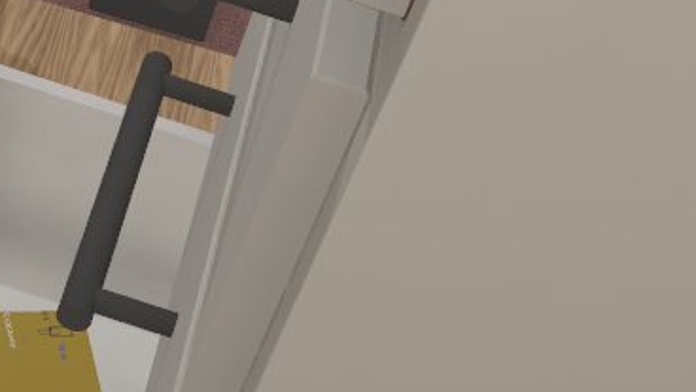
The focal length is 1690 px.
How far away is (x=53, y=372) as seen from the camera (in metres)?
0.69

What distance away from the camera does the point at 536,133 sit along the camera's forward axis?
0.30m

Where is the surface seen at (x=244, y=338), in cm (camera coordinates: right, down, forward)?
(-2.3, 3.2, 38.1)

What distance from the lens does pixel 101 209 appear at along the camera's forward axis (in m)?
0.54

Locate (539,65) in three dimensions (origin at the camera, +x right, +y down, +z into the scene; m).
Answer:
(0.033, -0.022, 0.294)

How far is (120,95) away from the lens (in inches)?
34.94

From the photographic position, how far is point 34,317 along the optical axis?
0.70 metres

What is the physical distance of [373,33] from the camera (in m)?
0.35

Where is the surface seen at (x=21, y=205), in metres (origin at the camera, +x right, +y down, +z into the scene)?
(-0.147, 0.005, 0.759)

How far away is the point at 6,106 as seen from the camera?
28.40 inches

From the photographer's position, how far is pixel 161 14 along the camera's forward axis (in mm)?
2197

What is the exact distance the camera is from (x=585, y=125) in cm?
30.2
